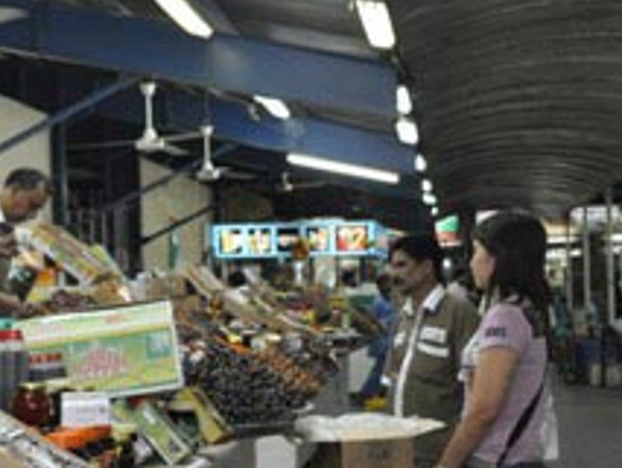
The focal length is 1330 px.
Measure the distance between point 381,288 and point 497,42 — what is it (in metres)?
10.2

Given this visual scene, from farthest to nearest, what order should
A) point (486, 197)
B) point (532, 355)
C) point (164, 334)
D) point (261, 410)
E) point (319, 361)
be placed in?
1. point (486, 197)
2. point (319, 361)
3. point (261, 410)
4. point (164, 334)
5. point (532, 355)

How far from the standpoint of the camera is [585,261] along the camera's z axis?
2503 centimetres

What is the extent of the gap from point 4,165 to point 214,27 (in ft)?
19.9

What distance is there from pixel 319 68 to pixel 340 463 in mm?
6902

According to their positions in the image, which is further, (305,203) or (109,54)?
(305,203)

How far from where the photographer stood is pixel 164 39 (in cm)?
1164

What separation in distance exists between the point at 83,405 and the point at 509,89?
28.3ft

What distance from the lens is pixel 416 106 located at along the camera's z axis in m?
12.7

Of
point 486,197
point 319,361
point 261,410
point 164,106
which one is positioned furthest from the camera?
point 486,197

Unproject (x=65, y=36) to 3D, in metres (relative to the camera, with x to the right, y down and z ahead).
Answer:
(-2.17, -1.75, 11.69)

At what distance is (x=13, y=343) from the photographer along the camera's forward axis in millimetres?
4494

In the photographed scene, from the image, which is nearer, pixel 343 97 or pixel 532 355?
pixel 532 355

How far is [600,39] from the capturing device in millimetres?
9986

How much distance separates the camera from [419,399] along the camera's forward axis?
5524mm

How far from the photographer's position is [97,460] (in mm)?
3979

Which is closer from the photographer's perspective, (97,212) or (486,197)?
(97,212)

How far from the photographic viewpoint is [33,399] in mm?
4131

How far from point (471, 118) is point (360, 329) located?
2712 mm

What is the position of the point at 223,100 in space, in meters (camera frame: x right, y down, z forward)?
(-1.23, -1.85, 18.58)

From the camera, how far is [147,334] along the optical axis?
16.2 feet

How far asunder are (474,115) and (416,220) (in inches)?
950

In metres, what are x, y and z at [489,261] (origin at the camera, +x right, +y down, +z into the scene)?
(0.57, 0.09, 4.36)
